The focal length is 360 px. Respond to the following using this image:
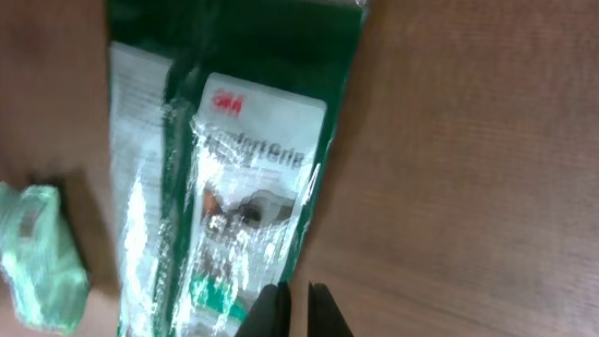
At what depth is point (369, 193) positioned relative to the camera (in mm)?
167

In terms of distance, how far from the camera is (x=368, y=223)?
17.2 cm

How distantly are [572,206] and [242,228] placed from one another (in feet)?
0.469

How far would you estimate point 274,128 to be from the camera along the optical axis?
162mm

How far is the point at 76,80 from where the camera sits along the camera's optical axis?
23.1 centimetres

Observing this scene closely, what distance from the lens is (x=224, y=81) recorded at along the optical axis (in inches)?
6.55

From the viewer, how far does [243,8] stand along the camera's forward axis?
0.522 ft

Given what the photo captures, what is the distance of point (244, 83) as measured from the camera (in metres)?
0.163

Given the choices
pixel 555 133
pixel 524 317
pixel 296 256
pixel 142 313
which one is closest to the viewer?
pixel 555 133

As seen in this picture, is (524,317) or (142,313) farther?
(142,313)

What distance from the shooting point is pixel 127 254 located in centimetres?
22.4

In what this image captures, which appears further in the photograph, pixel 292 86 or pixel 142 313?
pixel 142 313

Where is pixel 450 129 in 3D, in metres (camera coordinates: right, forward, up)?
(0.061, 0.145, 0.016)

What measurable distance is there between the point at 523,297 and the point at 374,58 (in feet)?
0.392

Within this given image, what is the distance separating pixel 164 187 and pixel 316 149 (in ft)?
0.304

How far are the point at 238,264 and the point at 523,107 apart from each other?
0.491ft

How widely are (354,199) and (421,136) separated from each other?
43 millimetres

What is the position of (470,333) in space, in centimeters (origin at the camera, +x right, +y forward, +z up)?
(8.0, 16.5, -7.7)

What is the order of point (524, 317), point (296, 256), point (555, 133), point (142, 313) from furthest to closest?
point (142, 313)
point (296, 256)
point (524, 317)
point (555, 133)

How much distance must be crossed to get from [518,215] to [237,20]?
0.146m

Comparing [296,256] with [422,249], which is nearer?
[422,249]

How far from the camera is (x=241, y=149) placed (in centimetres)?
17.1

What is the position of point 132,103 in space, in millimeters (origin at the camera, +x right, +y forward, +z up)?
(-90, 188, 35)
